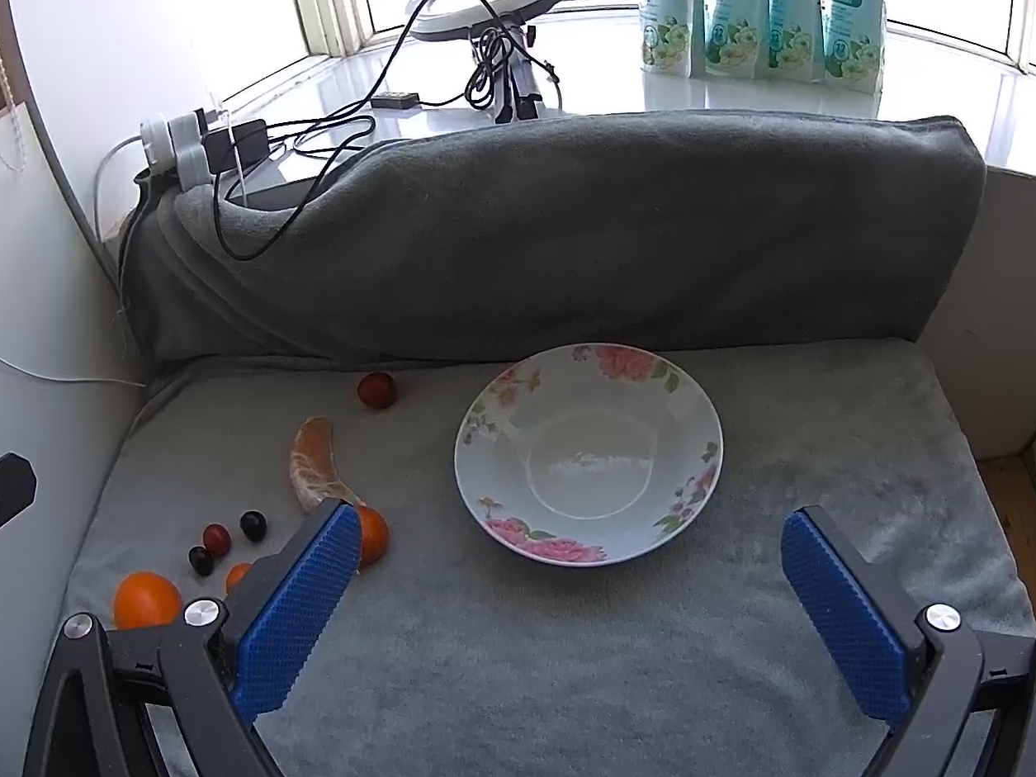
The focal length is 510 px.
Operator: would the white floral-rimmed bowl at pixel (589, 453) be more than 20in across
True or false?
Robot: false
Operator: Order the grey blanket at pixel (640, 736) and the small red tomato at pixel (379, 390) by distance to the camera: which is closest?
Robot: grey blanket
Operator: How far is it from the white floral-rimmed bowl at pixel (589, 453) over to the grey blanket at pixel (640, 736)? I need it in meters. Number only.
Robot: 0.197
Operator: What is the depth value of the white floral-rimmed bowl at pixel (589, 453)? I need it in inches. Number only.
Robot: 14.1
